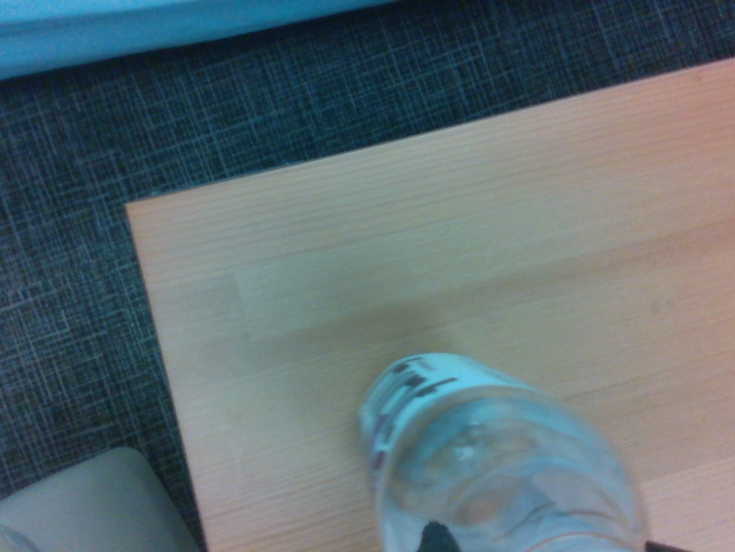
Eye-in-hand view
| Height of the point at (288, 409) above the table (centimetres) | 0.0 |
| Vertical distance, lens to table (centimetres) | 30.3 |
